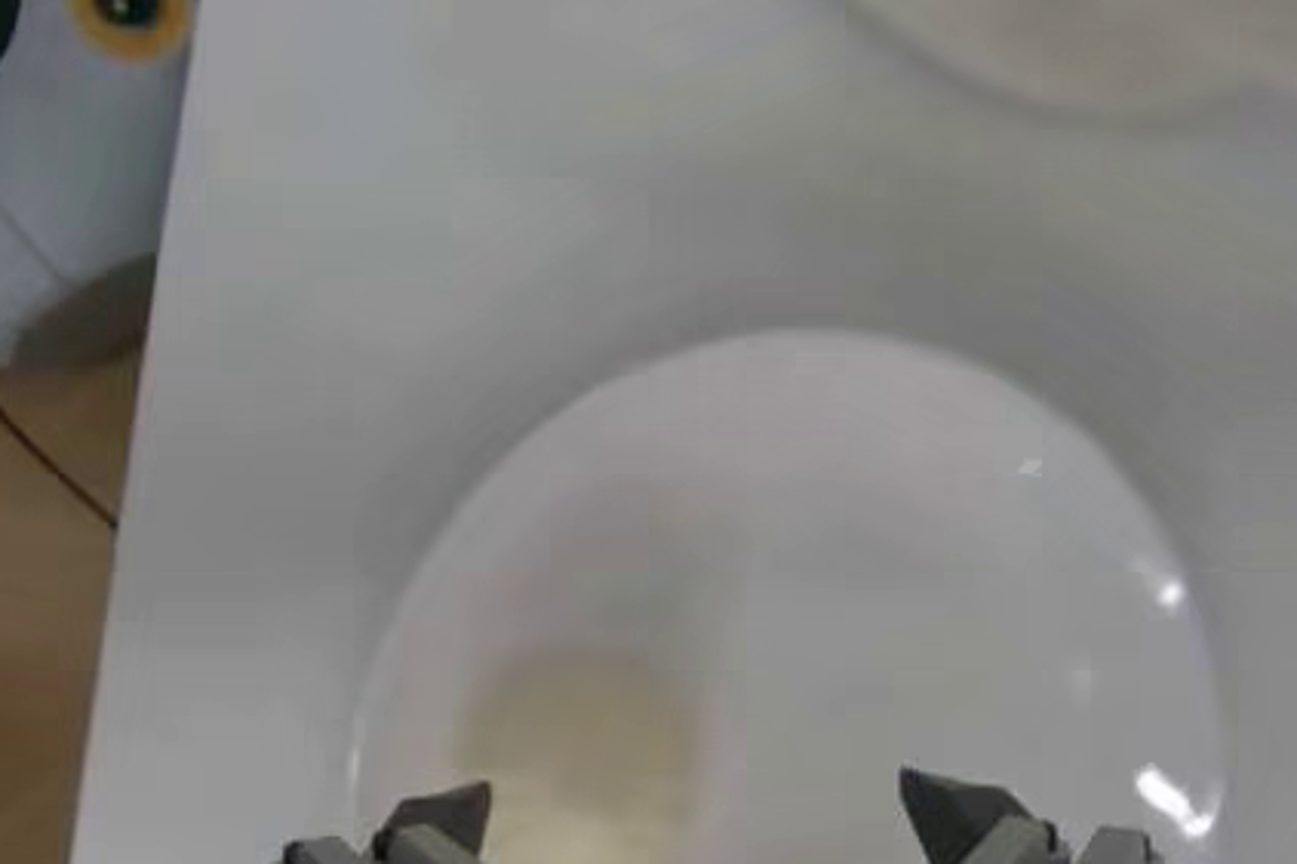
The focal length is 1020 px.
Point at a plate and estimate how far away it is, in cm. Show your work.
Location: (895, 570)
Edges: (407, 588), (1207, 649)
Size in the image = sqrt((1207 - 407)^2 + (649 - 588)^2) = 802 px
Real size: about 28.8 cm
Depth = focal length * real size / size in the image = 1020 * 28.8 / 802 = 36.6 cm
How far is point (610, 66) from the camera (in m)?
0.342
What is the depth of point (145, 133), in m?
0.810
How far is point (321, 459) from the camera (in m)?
0.332
